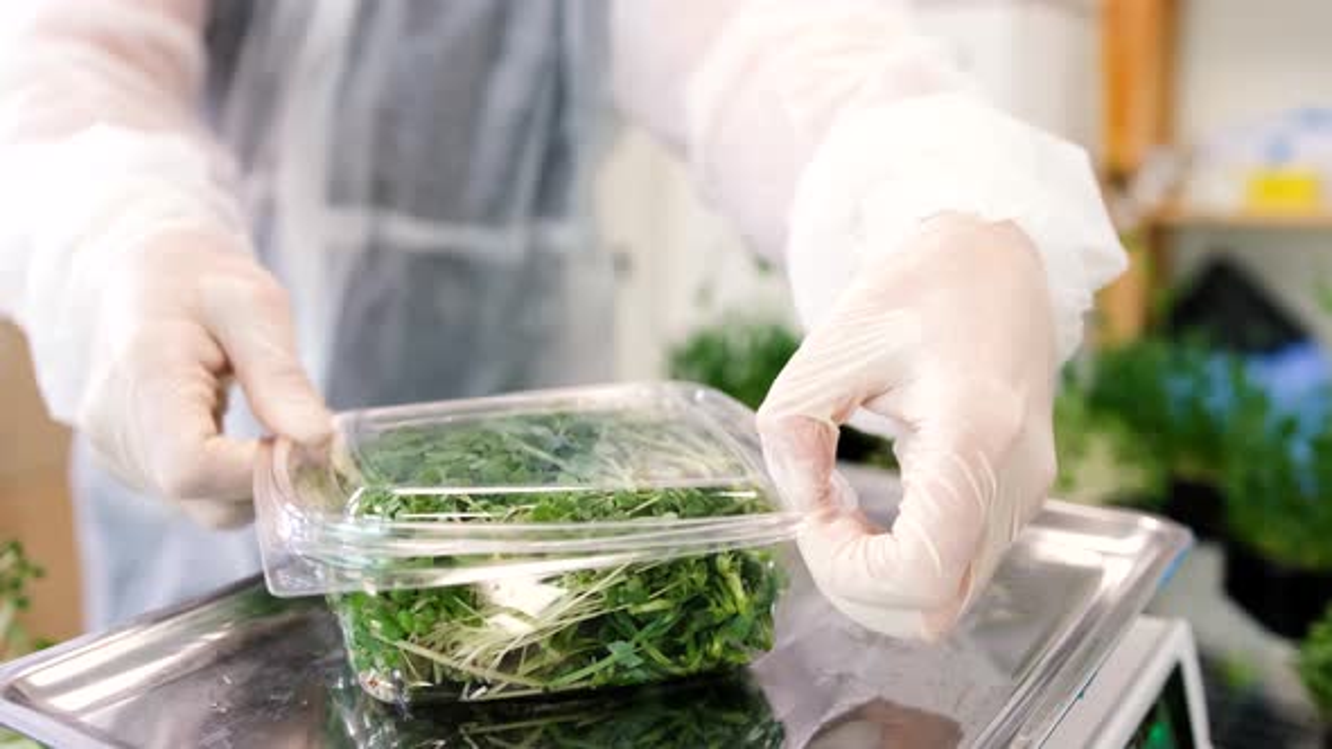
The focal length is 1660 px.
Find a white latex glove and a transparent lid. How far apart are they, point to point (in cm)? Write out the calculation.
White latex glove: pixel (944, 409), depth: about 51.9 cm
Transparent lid: pixel (513, 488), depth: about 51.1 cm
Gap across the image: about 13.6 cm
Depth gap = 51.9 - 51.1 = 0.8 cm
Straight-line distance = sqrt(gap across the image^2 + depth gap^2) = sqrt(13.6^2 + 0.8^2) = 13.6 cm
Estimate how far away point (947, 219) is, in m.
0.57
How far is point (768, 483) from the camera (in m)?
0.53
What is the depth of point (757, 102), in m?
0.70
